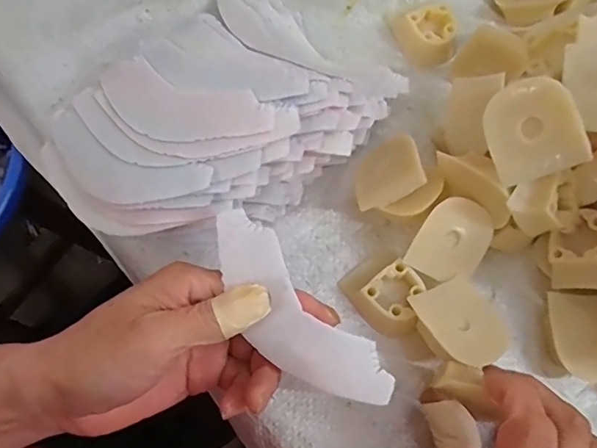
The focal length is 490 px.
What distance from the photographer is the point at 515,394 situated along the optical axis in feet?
0.696

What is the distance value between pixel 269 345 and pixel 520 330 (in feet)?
0.489

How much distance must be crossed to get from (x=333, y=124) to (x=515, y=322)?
0.153 metres

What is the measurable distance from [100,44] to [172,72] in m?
0.087

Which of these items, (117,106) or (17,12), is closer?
(117,106)

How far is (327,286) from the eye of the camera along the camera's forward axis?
28.5cm

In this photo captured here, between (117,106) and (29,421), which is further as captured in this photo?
(117,106)

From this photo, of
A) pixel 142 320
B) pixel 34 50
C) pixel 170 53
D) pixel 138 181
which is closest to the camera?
pixel 142 320

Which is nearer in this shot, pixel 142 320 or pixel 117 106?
pixel 142 320

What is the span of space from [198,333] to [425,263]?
0.135m

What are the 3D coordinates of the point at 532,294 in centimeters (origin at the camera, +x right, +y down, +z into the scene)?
(13.3, 4.0, 28.9)

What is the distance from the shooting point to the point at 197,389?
0.251 meters

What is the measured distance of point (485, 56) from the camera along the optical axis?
11.78 inches

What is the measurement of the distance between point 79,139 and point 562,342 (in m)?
0.285

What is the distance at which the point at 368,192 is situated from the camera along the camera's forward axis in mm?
279

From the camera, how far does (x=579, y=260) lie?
10.50 inches

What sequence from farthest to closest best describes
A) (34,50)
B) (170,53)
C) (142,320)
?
1. (34,50)
2. (170,53)
3. (142,320)

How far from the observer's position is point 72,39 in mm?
310

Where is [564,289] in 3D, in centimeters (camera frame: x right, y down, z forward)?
(14.7, 3.7, 28.2)

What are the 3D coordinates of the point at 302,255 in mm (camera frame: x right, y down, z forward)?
(2, 19, 288)

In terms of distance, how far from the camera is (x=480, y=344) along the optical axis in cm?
25.2

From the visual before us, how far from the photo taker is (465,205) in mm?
271

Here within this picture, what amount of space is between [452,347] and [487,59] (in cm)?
16.9
